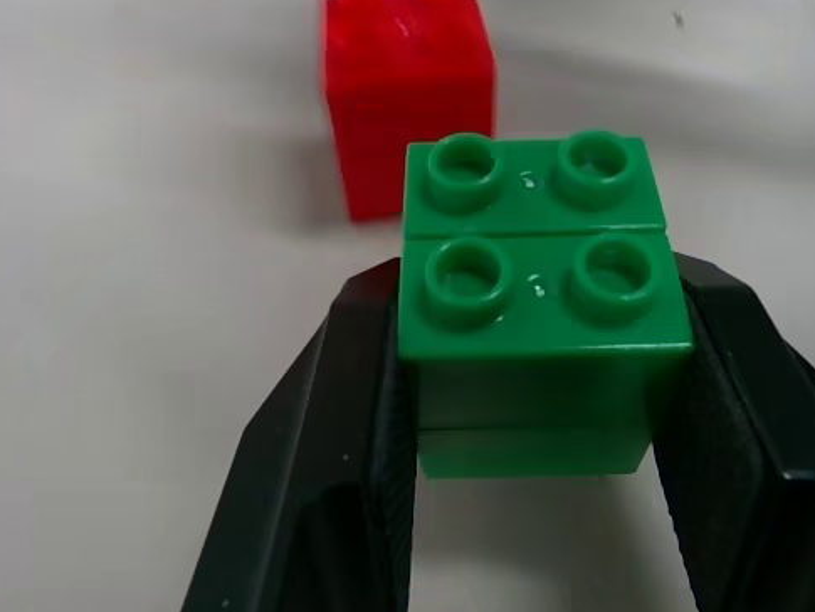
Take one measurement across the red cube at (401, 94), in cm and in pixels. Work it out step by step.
Actual span ≈ 2.9 cm
Endpoints: (326, 101), (492, 87)
Apparent span = √((492 − 326)² + (101 − 87)²) = 167 px
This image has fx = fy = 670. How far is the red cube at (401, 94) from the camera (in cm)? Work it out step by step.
Distance = focal length × actual span ÷ apparent span = 670 × 2.9 ÷ 167 = 11.6 cm
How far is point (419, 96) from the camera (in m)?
0.12
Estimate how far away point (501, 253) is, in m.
0.07
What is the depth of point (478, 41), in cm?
12.1
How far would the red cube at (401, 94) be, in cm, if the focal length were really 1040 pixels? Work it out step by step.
Distance = focal length × actual span ÷ apparent span = 1040 × 2.9 ÷ 167 = 18.1 cm
